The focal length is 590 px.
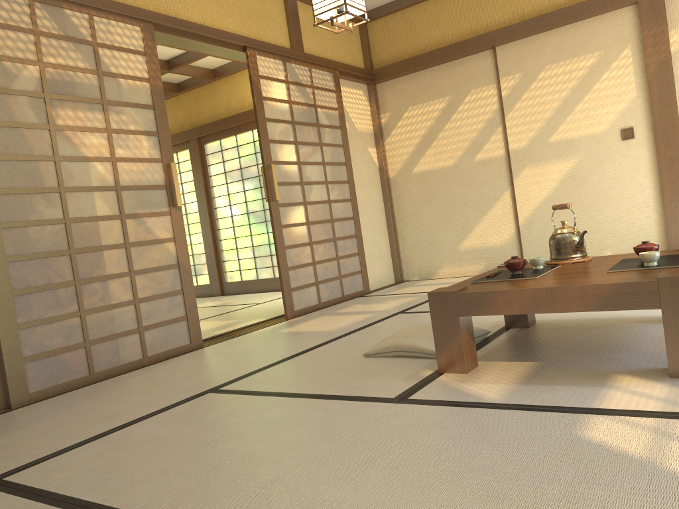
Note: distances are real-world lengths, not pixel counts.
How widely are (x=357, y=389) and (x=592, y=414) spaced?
96cm

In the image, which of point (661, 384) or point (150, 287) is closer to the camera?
point (661, 384)

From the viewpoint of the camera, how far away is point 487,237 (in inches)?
238

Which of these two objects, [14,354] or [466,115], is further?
[466,115]

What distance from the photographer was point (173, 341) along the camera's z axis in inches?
154

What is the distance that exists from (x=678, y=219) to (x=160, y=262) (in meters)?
4.22

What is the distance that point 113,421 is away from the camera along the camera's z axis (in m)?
2.51

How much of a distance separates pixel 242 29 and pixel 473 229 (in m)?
2.99

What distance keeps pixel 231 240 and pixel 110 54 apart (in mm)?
4498

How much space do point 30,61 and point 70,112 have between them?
0.33 m

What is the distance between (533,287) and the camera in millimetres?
2264

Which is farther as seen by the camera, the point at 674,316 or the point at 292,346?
the point at 292,346

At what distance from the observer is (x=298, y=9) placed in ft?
18.1

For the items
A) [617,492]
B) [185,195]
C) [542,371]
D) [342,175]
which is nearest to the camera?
[617,492]

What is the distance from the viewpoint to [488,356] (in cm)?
268

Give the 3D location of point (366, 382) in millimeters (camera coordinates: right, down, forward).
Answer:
(116, 551, 2538)

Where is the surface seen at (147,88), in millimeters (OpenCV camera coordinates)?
(-1289, -1115, 3949)

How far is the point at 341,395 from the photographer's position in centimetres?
239

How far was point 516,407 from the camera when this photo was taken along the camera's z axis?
1.95 metres

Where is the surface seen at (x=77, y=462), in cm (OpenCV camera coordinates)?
(-91, 72, 204)

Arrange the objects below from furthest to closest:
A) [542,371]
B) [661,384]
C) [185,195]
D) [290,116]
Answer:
[185,195], [290,116], [542,371], [661,384]

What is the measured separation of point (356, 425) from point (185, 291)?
234cm

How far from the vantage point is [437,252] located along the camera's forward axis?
6392mm
